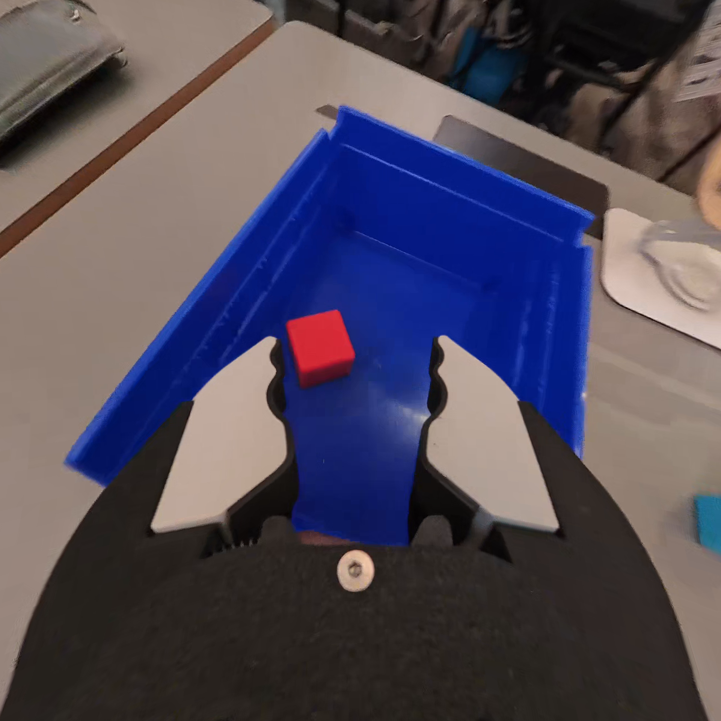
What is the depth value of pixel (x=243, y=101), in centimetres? About 36.6 cm from the camera.
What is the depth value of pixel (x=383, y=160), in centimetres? About 25.2 cm from the camera.
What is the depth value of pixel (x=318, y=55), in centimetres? About 43.1 cm from the camera.
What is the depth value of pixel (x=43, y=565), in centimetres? About 18.1 cm from the camera.
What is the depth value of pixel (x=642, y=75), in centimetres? About 119.5 cm from the camera.
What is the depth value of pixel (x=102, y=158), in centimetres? About 31.0 cm from the camera.
